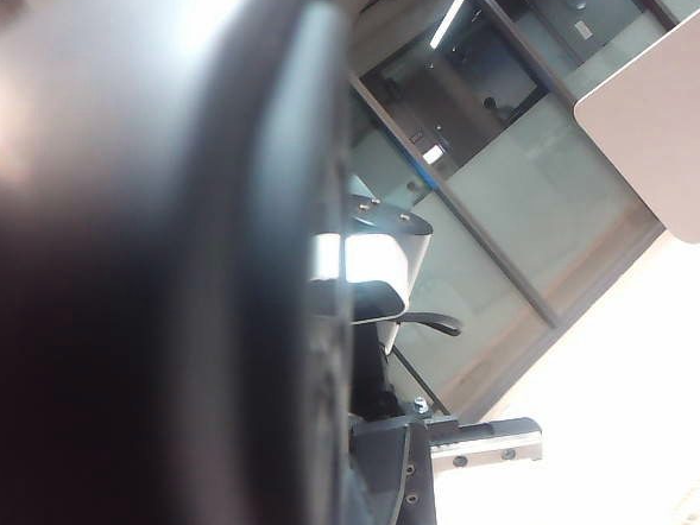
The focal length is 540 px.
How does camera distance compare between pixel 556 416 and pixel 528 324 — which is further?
pixel 528 324

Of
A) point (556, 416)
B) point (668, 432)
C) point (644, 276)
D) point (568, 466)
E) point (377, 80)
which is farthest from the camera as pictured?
point (377, 80)

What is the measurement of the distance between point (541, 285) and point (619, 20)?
176.7 cm

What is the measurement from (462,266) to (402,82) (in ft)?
3.862

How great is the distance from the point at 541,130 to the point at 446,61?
2.445 feet

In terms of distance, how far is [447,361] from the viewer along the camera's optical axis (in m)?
3.215

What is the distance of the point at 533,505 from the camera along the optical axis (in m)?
0.640

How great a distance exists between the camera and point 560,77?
11.077ft

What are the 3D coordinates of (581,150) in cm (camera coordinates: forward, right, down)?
(344.8, 148.7, -72.0)

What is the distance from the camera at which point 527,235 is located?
3.379 meters

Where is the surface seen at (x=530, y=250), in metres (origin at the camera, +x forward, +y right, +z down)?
(3.377, 1.137, -0.079)

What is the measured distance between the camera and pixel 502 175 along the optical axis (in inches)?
132.97

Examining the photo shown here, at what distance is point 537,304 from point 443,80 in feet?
4.905

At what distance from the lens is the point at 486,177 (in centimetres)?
337.1

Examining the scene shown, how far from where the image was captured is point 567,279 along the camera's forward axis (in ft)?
11.076

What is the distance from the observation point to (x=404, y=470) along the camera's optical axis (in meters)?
0.211

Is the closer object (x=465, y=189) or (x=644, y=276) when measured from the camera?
(x=644, y=276)
